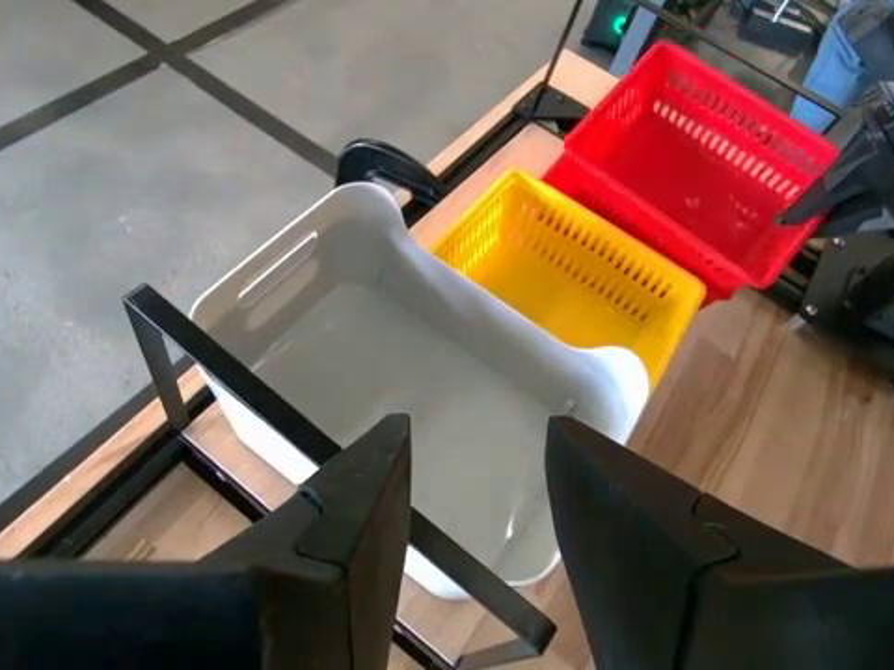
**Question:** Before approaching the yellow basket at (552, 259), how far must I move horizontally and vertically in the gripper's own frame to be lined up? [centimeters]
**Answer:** It's 7.9 cm to the right and 4.4 cm down in the gripper's frame.

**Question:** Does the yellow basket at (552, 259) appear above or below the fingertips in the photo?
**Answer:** In the photo, the yellow basket at (552, 259) is above the fingertips.

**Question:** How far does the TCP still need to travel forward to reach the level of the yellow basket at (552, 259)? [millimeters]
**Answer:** 362 mm.

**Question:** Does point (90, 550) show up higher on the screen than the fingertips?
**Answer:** No.

